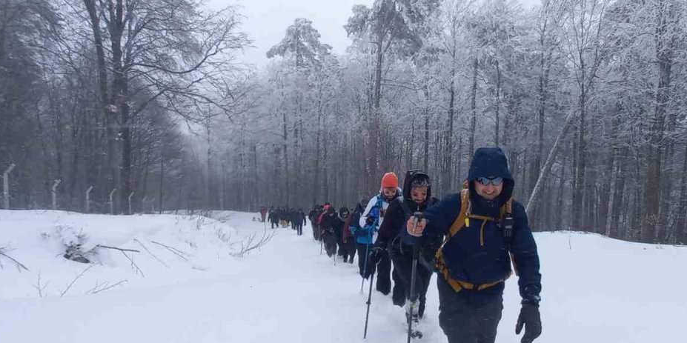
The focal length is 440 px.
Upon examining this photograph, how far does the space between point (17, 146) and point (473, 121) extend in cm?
1975

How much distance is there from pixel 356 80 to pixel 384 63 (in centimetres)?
710

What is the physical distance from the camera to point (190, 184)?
53131mm

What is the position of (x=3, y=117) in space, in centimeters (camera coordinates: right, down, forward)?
(-1115, -175, 1591)

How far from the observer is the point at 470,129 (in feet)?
75.3

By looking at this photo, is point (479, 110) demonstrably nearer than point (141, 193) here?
Yes

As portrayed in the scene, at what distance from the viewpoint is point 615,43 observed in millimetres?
14793

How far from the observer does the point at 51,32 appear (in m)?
12.8

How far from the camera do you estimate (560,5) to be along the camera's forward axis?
18804 millimetres

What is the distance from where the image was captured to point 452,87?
884 inches

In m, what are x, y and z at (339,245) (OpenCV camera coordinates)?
(-0.06, 2.30, 13.47)

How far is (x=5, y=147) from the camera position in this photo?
15277 mm

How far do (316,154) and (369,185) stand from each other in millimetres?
19159

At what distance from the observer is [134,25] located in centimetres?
1367

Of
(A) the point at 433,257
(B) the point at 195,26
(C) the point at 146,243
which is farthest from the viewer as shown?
(B) the point at 195,26

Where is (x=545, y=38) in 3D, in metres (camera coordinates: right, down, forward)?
(9.69, -6.36, 20.06)

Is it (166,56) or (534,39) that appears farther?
(534,39)

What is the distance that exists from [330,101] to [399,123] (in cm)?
1263

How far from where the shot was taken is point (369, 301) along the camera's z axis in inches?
186

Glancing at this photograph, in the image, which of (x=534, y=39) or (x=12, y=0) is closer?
(x=12, y=0)

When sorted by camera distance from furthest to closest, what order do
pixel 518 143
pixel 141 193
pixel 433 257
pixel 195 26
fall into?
pixel 141 193 > pixel 518 143 > pixel 195 26 > pixel 433 257

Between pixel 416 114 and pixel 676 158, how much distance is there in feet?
46.6

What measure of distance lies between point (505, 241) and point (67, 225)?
7.63 meters
